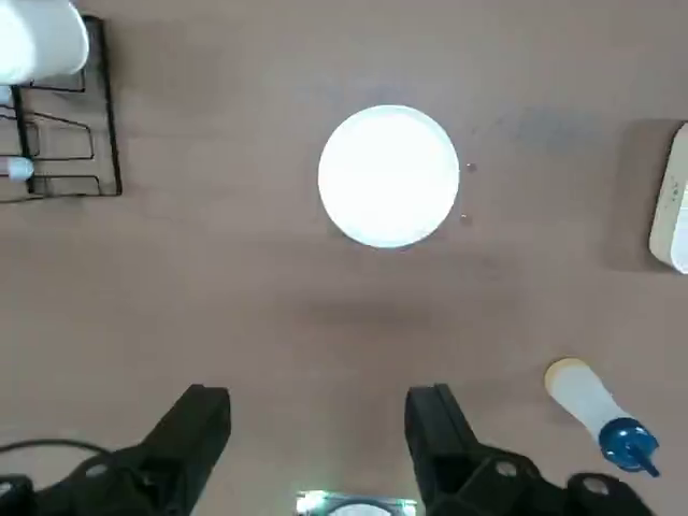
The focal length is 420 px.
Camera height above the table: 22.9 in
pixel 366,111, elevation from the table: 0.8 in
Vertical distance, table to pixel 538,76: 0.0 in
